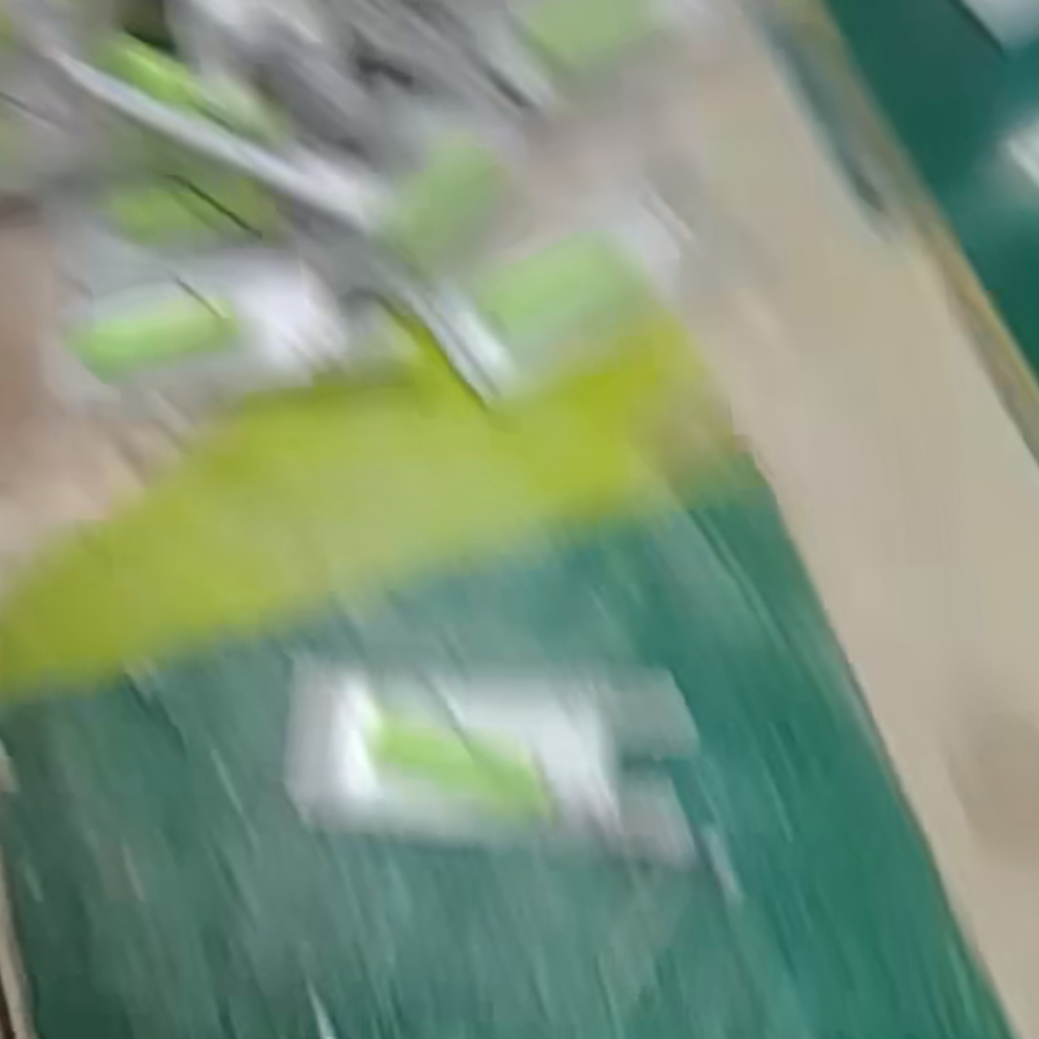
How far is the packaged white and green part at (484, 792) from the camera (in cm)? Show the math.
Edges: (284, 780), (725, 853)
Actual size ~ 12.4 cm
Size in pixels = sqrt((725 - 284)**2 + (853 - 780)**2) = 447 px
Focal length ~ 1330 px
Distance from the camera = focal length * actual size / size in pixels = 1330 * 12.4 / 447 = 36.9 cm
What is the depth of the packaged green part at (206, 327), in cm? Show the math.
Edges: (63, 349), (348, 316)
Actual size ~ 8.8 cm
Size in pixels = sqrt((348 - 63)**2 + (349 - 316)**2) = 287 px
Distance from the camera = focal length * actual size / size in pixels = 1330 * 8.8 / 287 = 40.8 cm
